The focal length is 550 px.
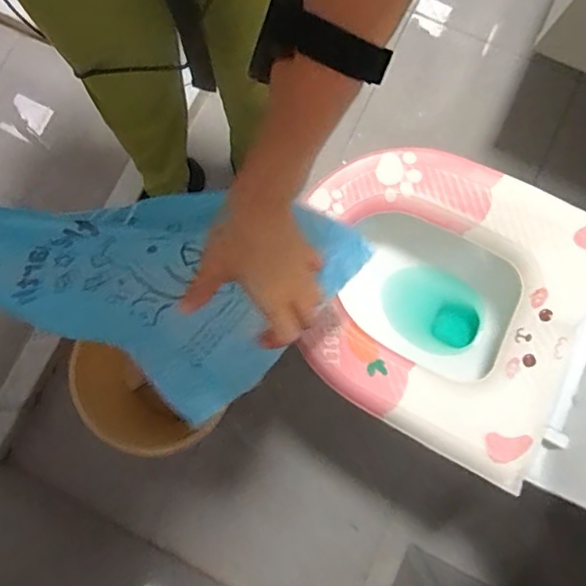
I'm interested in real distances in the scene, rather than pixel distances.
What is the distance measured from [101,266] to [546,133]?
114.5 cm

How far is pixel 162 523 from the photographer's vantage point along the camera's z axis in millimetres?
1064

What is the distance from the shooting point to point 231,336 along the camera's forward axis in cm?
59.1

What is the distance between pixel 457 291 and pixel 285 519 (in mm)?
555

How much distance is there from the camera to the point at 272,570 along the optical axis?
3.519 ft

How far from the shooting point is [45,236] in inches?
17.73

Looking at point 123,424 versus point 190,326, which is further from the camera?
point 123,424

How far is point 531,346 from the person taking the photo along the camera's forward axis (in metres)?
0.74

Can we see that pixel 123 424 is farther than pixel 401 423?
Yes

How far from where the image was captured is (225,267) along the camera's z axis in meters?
0.38

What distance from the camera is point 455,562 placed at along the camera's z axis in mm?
1058

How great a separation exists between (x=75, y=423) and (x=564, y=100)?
129.4 centimetres

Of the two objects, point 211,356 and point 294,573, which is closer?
point 211,356

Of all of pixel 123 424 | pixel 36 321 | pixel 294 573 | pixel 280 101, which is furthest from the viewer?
pixel 294 573

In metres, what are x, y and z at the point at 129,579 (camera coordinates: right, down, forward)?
(-0.280, 0.486, 0.960)

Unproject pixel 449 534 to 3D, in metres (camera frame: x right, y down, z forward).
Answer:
(0.292, 0.451, 1.081)

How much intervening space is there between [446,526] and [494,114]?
88.4cm

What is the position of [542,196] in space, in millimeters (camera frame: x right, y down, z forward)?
(342, -134, 761)

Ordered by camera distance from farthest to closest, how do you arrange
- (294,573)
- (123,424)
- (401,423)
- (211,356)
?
1. (294,573)
2. (123,424)
3. (401,423)
4. (211,356)

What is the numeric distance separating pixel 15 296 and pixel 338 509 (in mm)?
817

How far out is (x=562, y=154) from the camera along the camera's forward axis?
1.28 metres

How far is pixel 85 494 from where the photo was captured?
3.427 feet

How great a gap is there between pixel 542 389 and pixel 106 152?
3.721 ft
